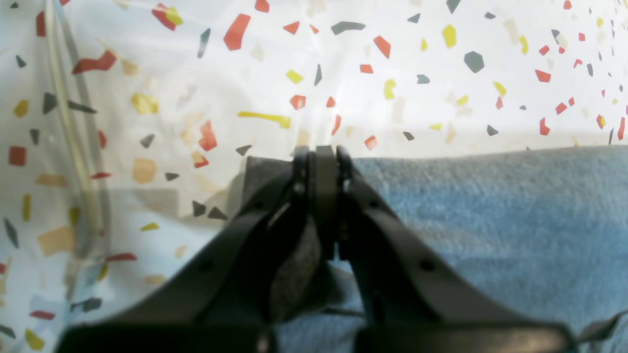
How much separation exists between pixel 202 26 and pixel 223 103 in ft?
0.138

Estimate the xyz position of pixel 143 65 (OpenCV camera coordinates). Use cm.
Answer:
(-9.2, -6.0, 13.8)

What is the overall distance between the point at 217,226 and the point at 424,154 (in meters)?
0.134

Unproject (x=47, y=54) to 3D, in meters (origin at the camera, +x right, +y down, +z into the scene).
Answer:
(-0.135, -0.062, 0.129)

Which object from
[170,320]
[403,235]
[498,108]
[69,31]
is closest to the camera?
[170,320]

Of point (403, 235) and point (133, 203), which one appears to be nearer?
point (403, 235)

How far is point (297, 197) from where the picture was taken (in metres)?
0.096

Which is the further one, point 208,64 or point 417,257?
point 208,64

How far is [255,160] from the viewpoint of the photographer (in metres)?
0.151

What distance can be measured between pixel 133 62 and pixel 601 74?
32.7 cm

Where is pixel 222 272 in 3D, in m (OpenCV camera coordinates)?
(-0.023, 0.022, 0.062)

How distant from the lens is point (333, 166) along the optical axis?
0.105 metres

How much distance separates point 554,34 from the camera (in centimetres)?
19.3

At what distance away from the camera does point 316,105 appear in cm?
15.7

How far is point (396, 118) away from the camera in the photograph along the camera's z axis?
168mm

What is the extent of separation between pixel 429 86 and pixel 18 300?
0.844ft

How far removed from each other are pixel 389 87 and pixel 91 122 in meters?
0.166

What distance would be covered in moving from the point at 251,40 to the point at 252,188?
3.24 inches

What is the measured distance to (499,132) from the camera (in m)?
0.185

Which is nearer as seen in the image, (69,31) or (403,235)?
(403,235)

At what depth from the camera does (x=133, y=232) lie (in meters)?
0.141

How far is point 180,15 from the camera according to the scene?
0.462 feet

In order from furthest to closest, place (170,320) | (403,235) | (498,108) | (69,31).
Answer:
1. (498,108)
2. (69,31)
3. (403,235)
4. (170,320)
